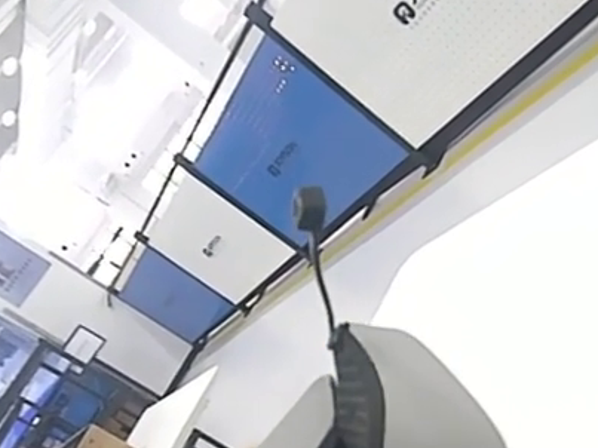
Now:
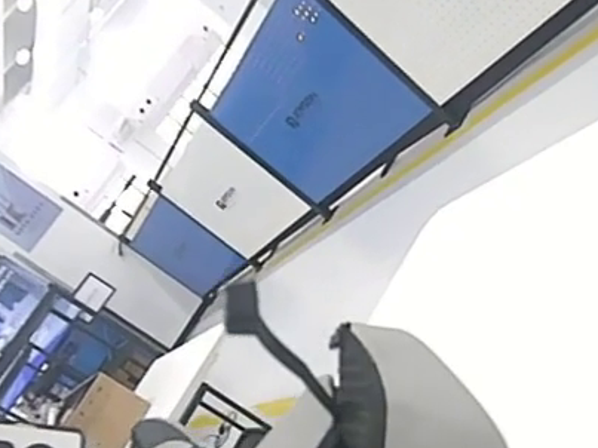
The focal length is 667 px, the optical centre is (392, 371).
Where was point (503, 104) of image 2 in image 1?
[476, 146]
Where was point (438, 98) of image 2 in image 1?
[414, 142]
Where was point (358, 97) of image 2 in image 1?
[336, 144]
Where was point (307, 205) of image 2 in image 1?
[292, 249]
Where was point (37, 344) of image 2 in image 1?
[28, 399]
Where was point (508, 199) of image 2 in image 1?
[473, 240]
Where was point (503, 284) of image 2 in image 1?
[470, 320]
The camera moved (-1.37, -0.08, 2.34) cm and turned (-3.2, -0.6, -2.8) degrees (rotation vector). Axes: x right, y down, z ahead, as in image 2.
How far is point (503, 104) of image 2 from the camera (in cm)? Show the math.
Match in image 1: (476, 146)
Lens distortion: small
Corrected for the turn = (476, 146) rotated by (3.2, 0.6, 2.8) degrees = (497, 108)
Shift in x = 497 − 503 = -6 px, too small to triangulate
Depth by eye ≈ 295.1 cm
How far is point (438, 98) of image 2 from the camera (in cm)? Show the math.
Match in image 1: (414, 142)
Lens distortion: small
Corrected for the turn = (414, 142) rotated by (3.2, 0.6, 2.8) degrees = (434, 101)
Shift in x = 434 − 438 = -4 px, too small to triangulate
Depth by eye ≈ 321.1 cm
